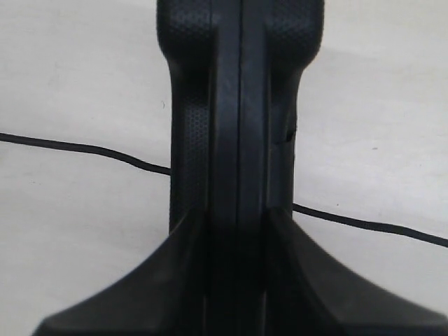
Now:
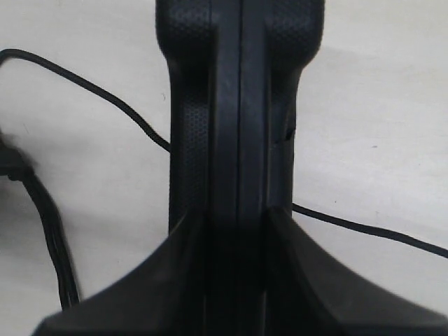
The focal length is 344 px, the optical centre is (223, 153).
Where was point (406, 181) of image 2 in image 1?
[408, 182]
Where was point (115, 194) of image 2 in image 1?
[117, 202]
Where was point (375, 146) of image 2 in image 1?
[376, 148]
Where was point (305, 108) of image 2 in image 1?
[305, 112]
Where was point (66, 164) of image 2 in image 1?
[68, 173]
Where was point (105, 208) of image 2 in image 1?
[107, 217]
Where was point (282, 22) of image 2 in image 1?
moved
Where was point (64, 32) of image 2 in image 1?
[62, 42]
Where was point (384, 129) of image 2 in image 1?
[384, 130]
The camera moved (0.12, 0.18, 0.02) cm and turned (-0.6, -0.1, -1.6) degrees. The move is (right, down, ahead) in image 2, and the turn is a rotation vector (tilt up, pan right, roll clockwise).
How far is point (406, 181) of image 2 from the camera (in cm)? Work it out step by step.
Same point in image 1: (408, 182)
Lens distortion: small
Without the rotation = (408, 182) rotated by (0.6, 0.1, 1.6) degrees = (408, 184)
Parallax in y = 184 - 181 = 3 px, too small to triangulate
Depth by eye ≈ 32.7 cm
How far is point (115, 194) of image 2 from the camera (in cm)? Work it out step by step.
Same point in image 1: (117, 202)
Lens distortion: small
Without the rotation = (117, 202) rotated by (0.6, 0.1, 1.6) degrees = (117, 195)
Parallax in x = 117 - 115 = 2 px, too small to triangulate
Depth by eye ≈ 33.7 cm
